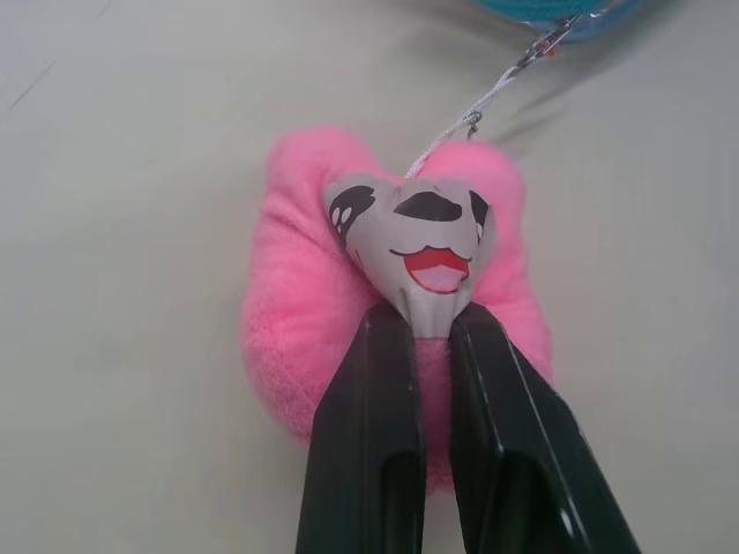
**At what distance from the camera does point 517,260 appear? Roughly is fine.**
approximately 11 centimeters

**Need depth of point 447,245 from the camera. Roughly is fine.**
approximately 8 centimeters

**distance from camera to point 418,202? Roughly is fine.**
approximately 9 centimeters

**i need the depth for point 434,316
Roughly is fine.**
approximately 8 centimeters

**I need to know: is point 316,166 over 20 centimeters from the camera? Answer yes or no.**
no

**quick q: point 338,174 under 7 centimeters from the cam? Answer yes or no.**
no

